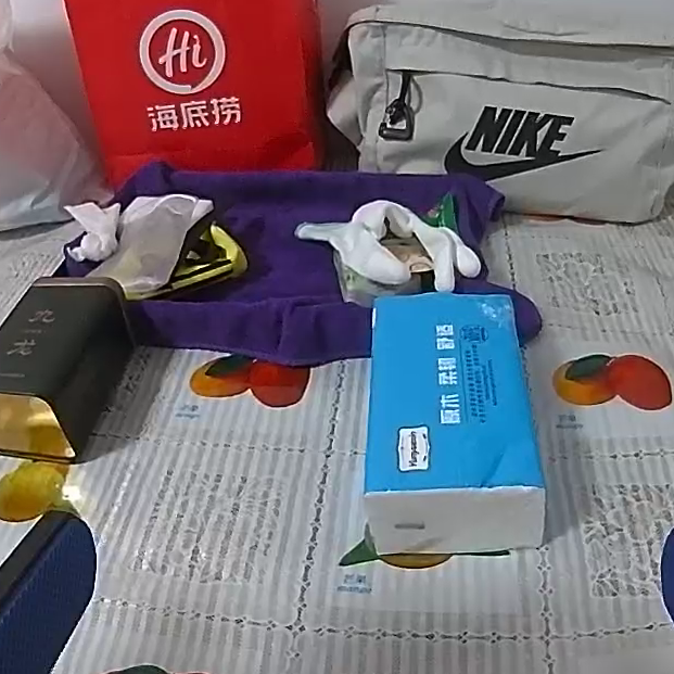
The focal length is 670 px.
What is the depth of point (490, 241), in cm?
57.5
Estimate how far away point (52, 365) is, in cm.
37.8
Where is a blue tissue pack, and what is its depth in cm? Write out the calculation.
Position in the image: (453, 458)
Endpoints: (367, 424), (532, 421)
Size in the image = sqrt((532 - 367)**2 + (424 - 421)**2) = 165 px
True size ~ 8.4 cm
Distance from the camera = focal length * true size / size in the image = 670 * 8.4 / 165 = 34.1 cm
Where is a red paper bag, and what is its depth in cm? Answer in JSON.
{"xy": [193, 26], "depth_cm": 55.8}
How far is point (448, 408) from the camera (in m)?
0.342
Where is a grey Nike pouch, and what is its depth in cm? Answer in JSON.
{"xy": [573, 115], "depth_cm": 55.6}
